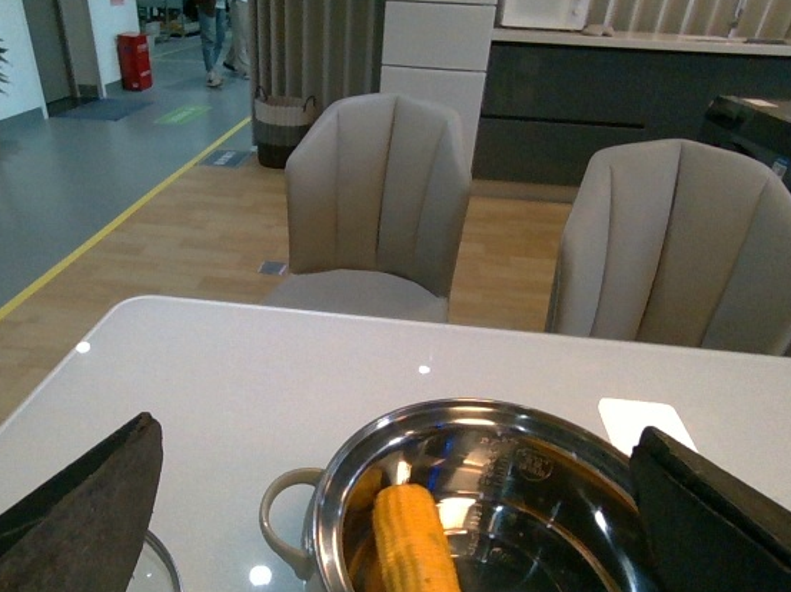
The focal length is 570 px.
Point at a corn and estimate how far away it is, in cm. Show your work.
Pixel: (418, 566)
Edges: (383, 580), (452, 565)
Size in the image = sqrt((452 - 383)^2 + (580 - 565)^2) = 71 px
Physical size: about 4.5 cm
Distance from the camera = focal length * physical size / size in the image = 570 * 4.5 / 71 = 36.1 cm
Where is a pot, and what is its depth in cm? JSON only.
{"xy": [532, 492], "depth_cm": 42.7}
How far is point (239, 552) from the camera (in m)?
0.480
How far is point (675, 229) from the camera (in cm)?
105.0
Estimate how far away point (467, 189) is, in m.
1.278
